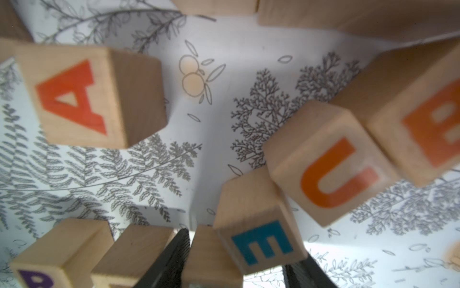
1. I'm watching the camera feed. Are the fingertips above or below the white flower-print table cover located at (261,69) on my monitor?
Below
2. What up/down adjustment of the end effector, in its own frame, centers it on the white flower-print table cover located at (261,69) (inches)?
Up: 3.3 inches
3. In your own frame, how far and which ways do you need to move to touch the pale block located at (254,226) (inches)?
Right: 0.3 inches / up: 1.3 inches / back: 0.8 inches
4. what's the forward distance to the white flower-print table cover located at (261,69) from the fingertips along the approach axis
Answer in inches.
0.5 inches
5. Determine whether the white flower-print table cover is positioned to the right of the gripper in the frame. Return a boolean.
True
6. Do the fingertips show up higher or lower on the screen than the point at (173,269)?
Higher
